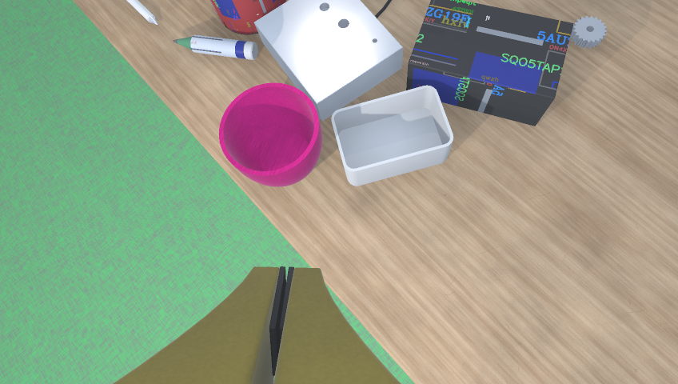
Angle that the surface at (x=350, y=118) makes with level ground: 90°
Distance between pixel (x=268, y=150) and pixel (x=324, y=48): 4.2in
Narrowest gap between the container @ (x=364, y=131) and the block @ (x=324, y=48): 0.7in
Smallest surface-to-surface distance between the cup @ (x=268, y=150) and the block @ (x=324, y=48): 0.4in
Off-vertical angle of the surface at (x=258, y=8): 0°
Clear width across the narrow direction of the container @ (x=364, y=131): 2.1in
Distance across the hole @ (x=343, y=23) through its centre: 0.4in
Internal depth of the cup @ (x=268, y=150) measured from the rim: 2.3in
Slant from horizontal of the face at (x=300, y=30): 0°
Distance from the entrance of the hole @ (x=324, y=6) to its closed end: 0.3in
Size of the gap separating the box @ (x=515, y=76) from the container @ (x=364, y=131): 0.3in
